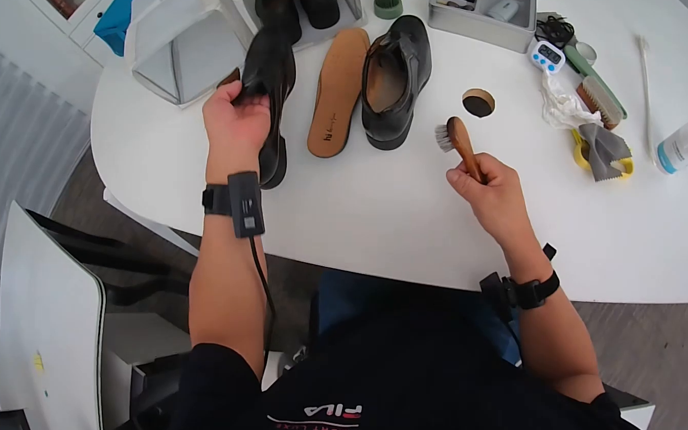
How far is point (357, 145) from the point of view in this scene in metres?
0.51

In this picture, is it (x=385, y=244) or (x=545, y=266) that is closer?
(x=545, y=266)

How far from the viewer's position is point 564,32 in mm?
476

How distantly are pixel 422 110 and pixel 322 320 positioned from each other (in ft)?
1.52

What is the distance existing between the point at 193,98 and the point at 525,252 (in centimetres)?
68.9

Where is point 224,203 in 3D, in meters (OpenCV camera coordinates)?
(-0.137, -0.012, 0.340)

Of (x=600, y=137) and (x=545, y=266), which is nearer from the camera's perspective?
(x=545, y=266)

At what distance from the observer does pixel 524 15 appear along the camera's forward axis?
515mm

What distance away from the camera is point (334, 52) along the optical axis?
55.5 cm

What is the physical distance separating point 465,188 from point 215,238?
11.90 inches

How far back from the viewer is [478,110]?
0.50m

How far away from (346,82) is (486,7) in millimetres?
331

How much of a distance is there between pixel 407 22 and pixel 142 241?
1.54 metres

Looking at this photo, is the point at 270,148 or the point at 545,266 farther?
the point at 270,148

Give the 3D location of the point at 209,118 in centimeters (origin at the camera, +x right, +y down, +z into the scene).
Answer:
(-17.6, -12.2, 36.6)

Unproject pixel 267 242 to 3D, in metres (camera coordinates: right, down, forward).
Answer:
(-0.116, 0.042, 0.464)

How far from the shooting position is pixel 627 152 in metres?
0.39

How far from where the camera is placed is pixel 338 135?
20.13 inches

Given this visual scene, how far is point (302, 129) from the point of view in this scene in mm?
527

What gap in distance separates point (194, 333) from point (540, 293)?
1.401ft

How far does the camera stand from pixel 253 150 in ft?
1.23
